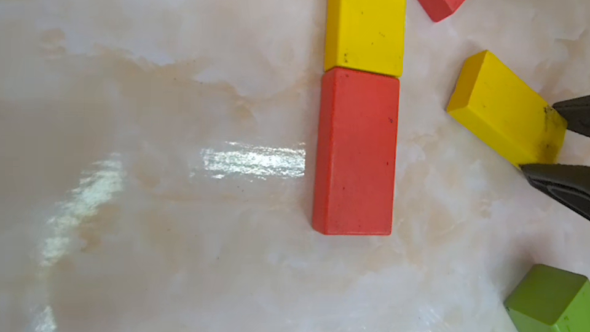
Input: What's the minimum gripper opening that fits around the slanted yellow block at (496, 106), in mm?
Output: That'd be about 32 mm.
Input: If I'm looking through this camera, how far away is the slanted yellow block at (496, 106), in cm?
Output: I'd say 18.6 cm.
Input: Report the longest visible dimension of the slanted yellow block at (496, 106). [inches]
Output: 2.4 in end to end.
